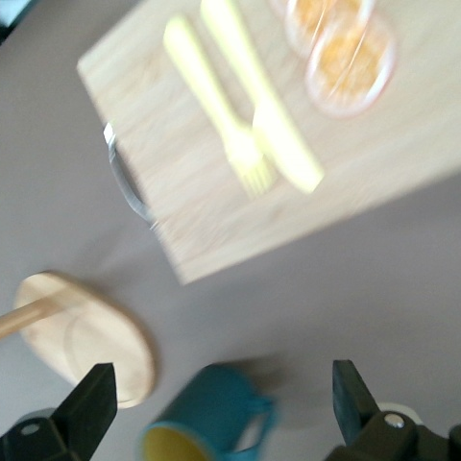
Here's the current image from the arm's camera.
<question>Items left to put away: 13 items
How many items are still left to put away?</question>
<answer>There are 13 items left to put away.</answer>
<question>Looking down the gripper's axis, how far ahead of the tips is the cup at (206, 421) (centimeters)? Tell me briefly.</question>
<answer>13.7 cm forward.</answer>
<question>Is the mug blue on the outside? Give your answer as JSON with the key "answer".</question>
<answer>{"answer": "yes"}</answer>
<question>Which way, and how far, should the hand shift sideways to be centered on the cup at (206, 421) (centimeters)? Tell me briefly.</question>
<answer>Something like 2.4 cm left.</answer>
<question>Based on the hand-eye camera, up or down to aim at the cup at (206, 421)? Tell me briefly.</question>
<answer>Move the hand down.</answer>
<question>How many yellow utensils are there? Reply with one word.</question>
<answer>Two</answer>
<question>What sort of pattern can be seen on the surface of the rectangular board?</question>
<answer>It has a pale, streaky wood-grain pattern.</answer>
